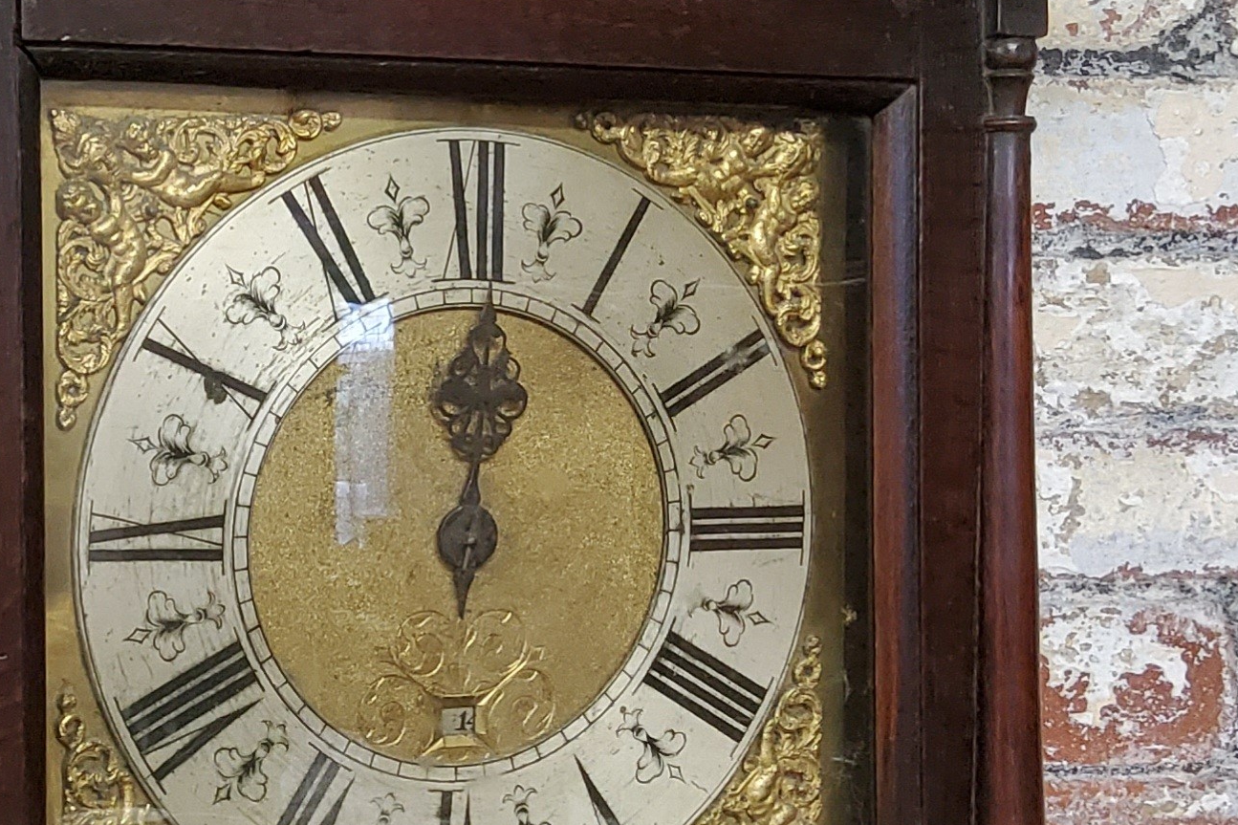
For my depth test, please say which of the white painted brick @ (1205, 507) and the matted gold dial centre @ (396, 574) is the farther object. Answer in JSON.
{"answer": "white painted brick"}
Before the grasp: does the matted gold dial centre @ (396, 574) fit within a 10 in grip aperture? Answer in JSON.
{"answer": true}
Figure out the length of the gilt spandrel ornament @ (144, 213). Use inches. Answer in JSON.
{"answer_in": 4.2}
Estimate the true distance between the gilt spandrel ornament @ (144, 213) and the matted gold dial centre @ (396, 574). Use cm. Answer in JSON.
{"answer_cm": 14.0}
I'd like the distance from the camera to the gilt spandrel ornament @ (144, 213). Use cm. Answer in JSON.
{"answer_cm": 122.0}
